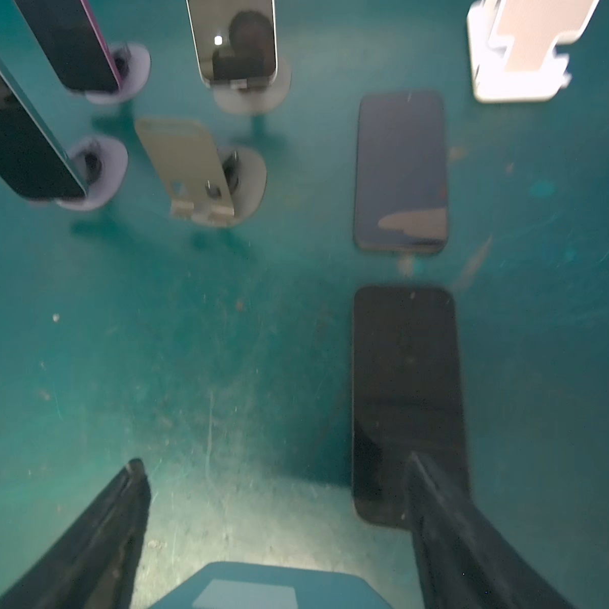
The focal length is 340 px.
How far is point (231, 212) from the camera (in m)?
0.280
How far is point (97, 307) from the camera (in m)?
0.299
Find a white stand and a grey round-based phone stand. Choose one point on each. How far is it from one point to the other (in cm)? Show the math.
White stand: at (250, 102), depth ~ 34.7 cm
Grey round-based phone stand: at (139, 58), depth ~ 39.8 cm
Difference across the image ~ 15.2 cm
Depth difference = 39.8 - 34.7 = 5.1 cm
Total distance = sqrt(difference across the image**2 + depth difference**2) = sqrt(15.2**2 + 5.1**2) = 16.0 cm
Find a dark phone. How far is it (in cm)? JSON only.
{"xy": [61, 22], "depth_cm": 30.8}
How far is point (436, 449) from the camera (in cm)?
21.7
